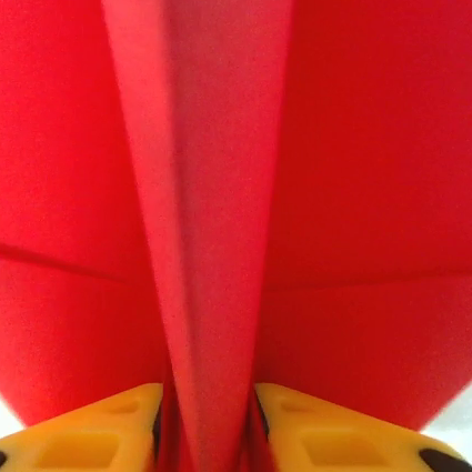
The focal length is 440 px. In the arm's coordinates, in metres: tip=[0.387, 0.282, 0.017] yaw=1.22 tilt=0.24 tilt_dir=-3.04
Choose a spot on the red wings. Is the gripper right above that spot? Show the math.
Red wings: at (374, 162)
Spot straight below the gripper: (209, 404)
Gap right in the image ~ 0.030 m
Gap up in the image ~ 0.050 m
Image right, in the arm's axes = (cos(yaw), sin(yaw)) = (cos(1.22), sin(1.22)) = (0.344, 0.939)
Image up, in the arm's axes = (-sin(yaw), cos(yaw)) = (-0.939, 0.344)
Move = gap right * image right + gap up * image up = 0.030 * (0.344, 0.939) + 0.050 * (-0.939, 0.344) = (-0.037, 0.045) m
Goal = tip + move = (0.387, 0.282) + (-0.037, 0.045) = (0.350, 0.327) m
Distance to move = sqrt((-0.037)**2 + 0.045**2) = 0.058 m
Lined up (within 0.02 m)? 0.058 >= 0.02, so no
